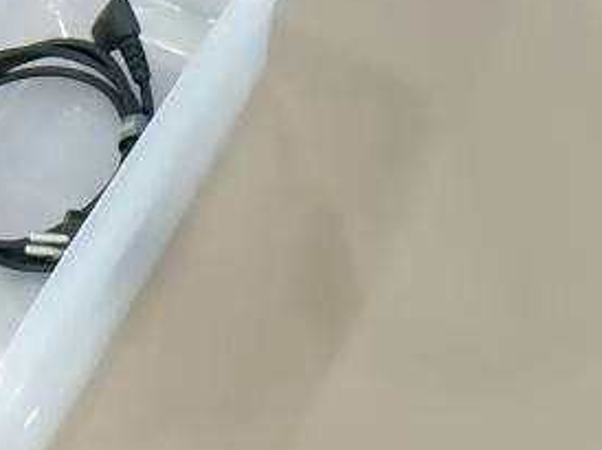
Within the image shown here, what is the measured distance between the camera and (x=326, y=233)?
1.432 ft

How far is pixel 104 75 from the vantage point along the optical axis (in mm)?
454

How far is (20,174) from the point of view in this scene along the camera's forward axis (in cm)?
45.1

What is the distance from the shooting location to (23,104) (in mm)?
473

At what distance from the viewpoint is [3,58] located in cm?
45.1

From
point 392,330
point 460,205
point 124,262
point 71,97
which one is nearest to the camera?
point 124,262

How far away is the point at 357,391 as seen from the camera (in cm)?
39.7

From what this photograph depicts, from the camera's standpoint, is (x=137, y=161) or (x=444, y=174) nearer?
(x=137, y=161)

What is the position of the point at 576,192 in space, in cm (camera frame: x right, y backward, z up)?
(16.0, -44.5, 2.1)

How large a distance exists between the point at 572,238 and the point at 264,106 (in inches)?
7.73

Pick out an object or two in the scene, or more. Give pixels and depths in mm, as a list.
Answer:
- bin (212,86): 364 mm

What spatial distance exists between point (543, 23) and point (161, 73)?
250mm

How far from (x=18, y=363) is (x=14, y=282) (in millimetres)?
140

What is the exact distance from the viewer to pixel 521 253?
1.405ft

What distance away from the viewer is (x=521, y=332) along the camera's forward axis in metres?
0.41

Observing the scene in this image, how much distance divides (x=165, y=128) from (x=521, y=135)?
22.7cm

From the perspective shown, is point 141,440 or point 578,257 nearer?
point 141,440

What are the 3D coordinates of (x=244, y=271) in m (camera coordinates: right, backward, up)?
(-0.030, -0.428, -0.024)
